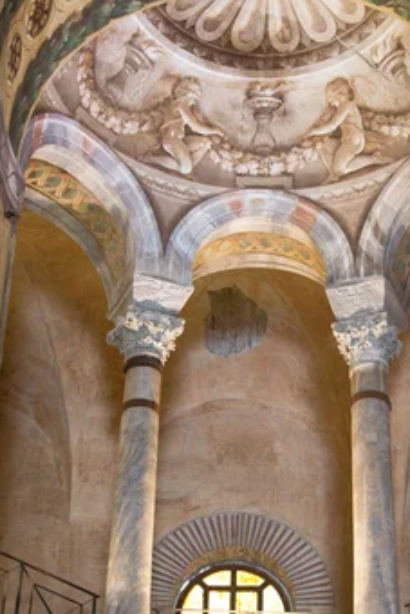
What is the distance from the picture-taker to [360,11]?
51.2ft

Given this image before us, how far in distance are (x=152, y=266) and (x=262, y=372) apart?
309cm

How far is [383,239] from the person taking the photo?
15.0m

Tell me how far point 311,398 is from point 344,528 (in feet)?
5.15

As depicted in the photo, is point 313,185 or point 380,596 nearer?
point 380,596

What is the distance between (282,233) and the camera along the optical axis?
15691mm

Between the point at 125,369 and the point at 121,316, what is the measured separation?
1.64 feet

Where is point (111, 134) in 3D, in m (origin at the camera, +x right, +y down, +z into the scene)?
(-0.90, -1.65, 15.28)

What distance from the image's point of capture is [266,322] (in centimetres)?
1758

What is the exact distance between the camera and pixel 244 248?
630 inches

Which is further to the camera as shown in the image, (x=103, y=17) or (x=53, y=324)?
(x=53, y=324)

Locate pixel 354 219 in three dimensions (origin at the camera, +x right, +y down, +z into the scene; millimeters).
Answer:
(1437, -840, 15229)

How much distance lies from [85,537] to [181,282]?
10.1ft

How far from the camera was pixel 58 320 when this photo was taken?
17153 millimetres

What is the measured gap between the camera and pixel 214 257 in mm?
15956

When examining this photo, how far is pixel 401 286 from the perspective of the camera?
15.0 meters

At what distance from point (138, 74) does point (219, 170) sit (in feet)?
3.99

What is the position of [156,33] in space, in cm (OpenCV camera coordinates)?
(-48, -268, 1564)

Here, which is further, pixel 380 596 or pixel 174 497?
pixel 174 497

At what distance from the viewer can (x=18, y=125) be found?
1247cm

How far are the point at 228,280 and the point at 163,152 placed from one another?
8.23 feet
